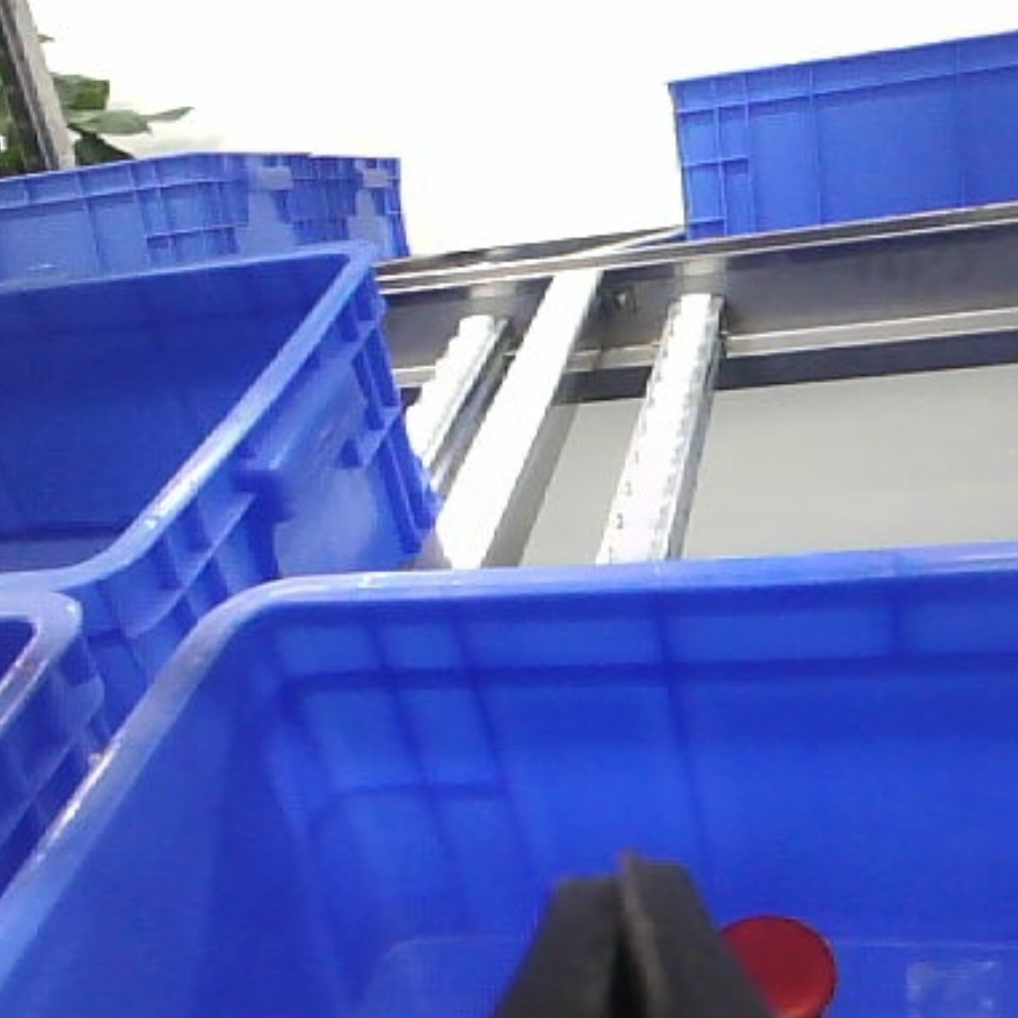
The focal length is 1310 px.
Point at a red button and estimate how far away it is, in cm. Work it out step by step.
Pixel: (784, 955)
Edge pixels: (758, 917), (822, 1010)
Apparent size = sqrt((822 - 758)^2 + (1010 - 917)^2) = 113 px
True size ≈ 3.3 cm
Distance = focal length * true size / apparent size = 1310 * 3.3 / 113 = 38.3 cm
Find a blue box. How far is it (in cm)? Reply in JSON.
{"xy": [196, 207], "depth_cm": 146.3}
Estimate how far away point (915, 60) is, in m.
1.28
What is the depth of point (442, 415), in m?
0.91
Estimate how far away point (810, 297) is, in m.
1.02
